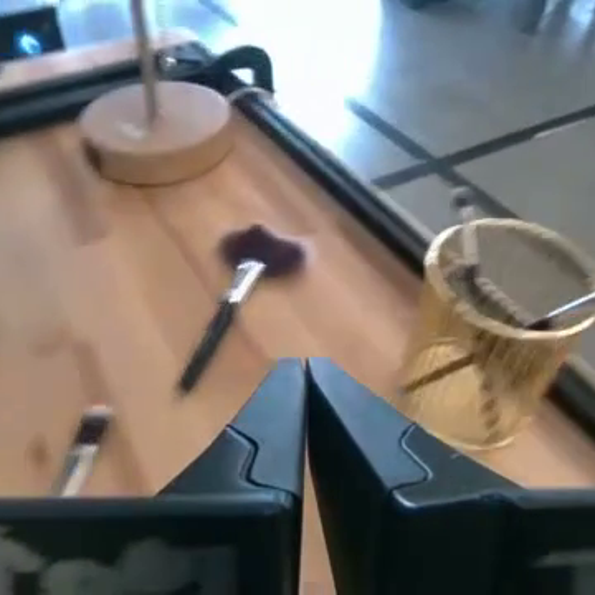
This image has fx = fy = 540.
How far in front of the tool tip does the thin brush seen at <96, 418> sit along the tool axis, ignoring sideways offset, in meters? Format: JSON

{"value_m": 0.171}

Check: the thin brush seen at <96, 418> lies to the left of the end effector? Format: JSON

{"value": true}

